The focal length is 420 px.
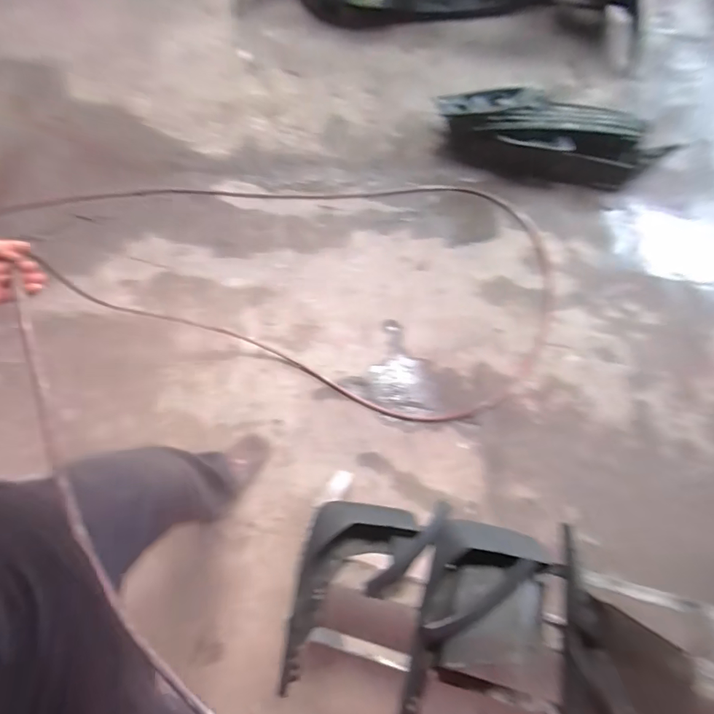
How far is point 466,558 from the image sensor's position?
0.833m

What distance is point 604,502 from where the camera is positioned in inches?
46.37

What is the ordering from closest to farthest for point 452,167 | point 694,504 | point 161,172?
point 694,504 < point 452,167 < point 161,172

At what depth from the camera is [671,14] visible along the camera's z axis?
181.3 centimetres

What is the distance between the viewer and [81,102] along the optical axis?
182.5 centimetres

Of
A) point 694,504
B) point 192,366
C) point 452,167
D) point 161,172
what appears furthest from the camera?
point 161,172

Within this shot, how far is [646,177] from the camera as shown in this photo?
5.112 feet

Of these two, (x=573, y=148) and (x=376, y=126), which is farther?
(x=376, y=126)

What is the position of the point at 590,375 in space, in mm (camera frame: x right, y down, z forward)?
(746, 58, 1338)

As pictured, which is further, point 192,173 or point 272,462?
point 192,173

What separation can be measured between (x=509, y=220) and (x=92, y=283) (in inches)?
60.23

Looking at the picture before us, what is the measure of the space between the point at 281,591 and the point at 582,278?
139.5 cm

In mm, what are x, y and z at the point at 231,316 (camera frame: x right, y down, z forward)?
(-440, -144, 1474)

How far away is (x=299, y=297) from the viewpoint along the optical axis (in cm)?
149.0

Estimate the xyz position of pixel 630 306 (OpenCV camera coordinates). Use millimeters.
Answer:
(923, -169, 1413)

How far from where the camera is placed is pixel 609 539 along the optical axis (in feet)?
3.730

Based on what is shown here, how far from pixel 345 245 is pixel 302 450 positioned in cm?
75.7

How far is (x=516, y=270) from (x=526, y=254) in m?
0.081

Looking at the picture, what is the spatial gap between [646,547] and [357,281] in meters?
1.150

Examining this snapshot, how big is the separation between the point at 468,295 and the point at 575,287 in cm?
37.5

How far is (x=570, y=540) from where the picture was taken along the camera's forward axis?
2.852ft

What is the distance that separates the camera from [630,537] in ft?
3.705

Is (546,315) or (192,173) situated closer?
(546,315)
